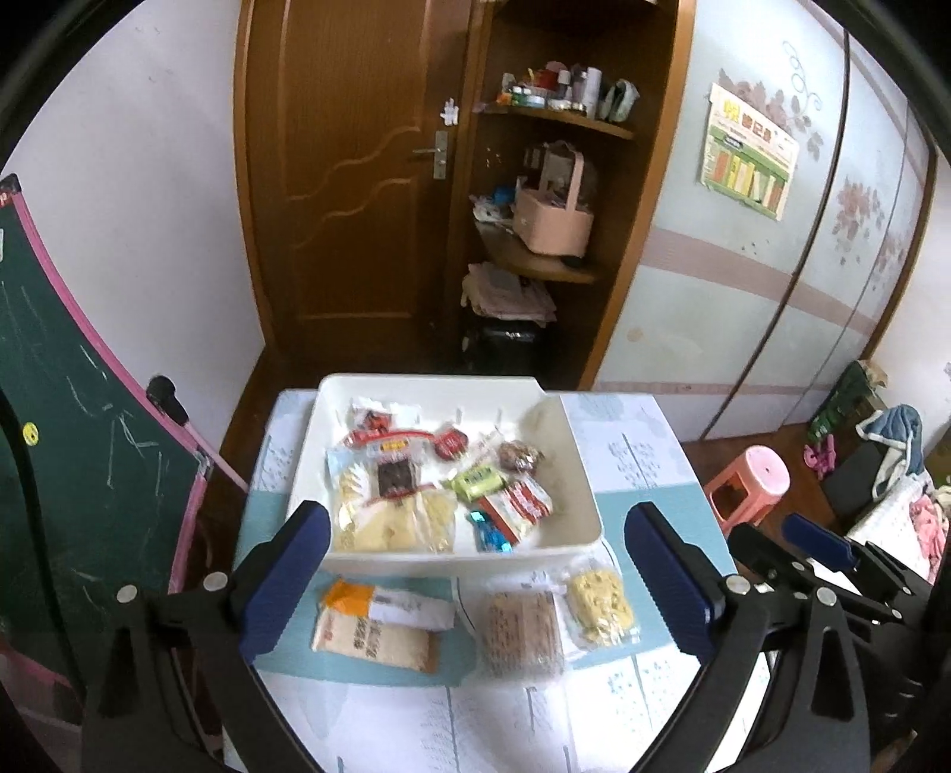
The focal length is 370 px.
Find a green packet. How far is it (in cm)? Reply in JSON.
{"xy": [478, 480], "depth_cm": 43.7}
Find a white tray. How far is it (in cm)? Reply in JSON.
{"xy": [581, 485], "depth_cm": 38.2}
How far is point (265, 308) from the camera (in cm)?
140.6
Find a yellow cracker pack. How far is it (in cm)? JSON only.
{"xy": [601, 601], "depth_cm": 33.1}
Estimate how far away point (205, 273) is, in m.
0.926
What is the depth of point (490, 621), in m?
0.301
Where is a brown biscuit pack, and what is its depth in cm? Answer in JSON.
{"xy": [520, 627], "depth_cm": 29.4}
